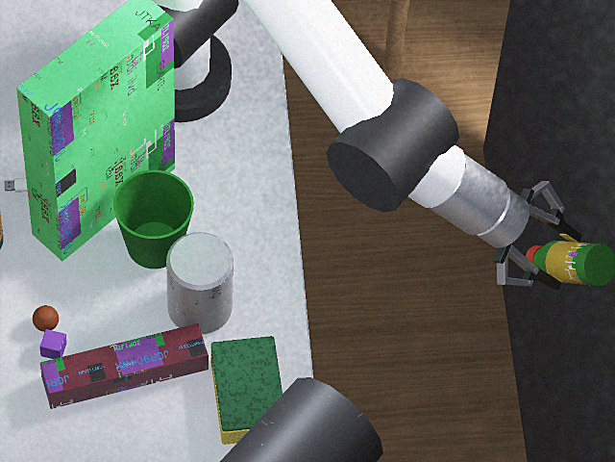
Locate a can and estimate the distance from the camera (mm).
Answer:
(200, 281), 2750 mm

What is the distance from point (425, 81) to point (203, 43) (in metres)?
1.074

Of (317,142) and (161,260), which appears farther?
(317,142)

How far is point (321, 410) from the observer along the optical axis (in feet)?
7.145

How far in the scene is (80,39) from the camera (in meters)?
2.675

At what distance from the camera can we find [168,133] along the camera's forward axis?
9.433ft

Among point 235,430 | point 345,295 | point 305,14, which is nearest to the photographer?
point 305,14

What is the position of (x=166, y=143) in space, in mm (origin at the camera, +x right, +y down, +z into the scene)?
(-162, -100, 2890)

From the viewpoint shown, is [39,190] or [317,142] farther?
[317,142]

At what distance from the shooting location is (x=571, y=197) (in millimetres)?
3138

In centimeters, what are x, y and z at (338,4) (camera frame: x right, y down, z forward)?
(5.0, -36.0, 399.0)

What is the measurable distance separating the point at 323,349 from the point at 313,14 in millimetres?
1181

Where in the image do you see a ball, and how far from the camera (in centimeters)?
[45, 318], 281.2 centimeters

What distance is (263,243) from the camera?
114.40 inches

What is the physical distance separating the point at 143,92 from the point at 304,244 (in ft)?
3.388

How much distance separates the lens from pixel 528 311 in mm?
3507

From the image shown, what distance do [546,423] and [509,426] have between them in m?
0.210

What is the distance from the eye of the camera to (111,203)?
2882 millimetres

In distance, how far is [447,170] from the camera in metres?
2.570
